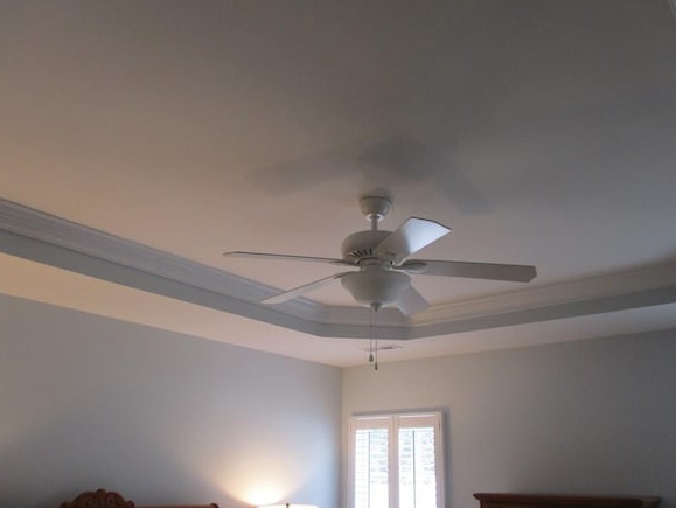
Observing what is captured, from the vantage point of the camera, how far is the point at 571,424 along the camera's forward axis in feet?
13.0

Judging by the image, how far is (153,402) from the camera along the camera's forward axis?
3715mm

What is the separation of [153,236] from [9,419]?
3.97 ft

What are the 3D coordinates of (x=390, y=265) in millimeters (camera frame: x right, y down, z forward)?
(200, 45, 2229)

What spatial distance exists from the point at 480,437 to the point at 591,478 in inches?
32.2

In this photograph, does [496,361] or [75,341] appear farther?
[496,361]

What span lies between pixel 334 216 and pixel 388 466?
2.81 metres

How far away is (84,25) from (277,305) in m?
2.44

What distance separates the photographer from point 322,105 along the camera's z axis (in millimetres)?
1870

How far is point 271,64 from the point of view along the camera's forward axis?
169cm

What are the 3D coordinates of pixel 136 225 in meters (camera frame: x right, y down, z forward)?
(-0.97, -0.13, 2.81)

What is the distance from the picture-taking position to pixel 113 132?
6.70 feet

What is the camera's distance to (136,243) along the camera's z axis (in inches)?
119

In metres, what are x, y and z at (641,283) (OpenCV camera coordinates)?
(1.73, 0.17, 3.32)

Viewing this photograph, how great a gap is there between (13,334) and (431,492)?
309 centimetres

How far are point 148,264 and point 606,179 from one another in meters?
2.24

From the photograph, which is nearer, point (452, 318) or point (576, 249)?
point (576, 249)

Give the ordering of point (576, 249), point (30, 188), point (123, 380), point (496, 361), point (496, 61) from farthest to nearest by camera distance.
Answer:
point (496, 361)
point (123, 380)
point (576, 249)
point (30, 188)
point (496, 61)

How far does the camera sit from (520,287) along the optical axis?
365 centimetres

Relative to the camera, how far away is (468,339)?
4151 mm

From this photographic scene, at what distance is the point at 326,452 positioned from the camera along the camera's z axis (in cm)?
491

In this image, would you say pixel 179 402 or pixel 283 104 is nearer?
pixel 283 104

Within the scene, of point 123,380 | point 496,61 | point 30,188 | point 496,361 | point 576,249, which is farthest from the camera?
point 496,361
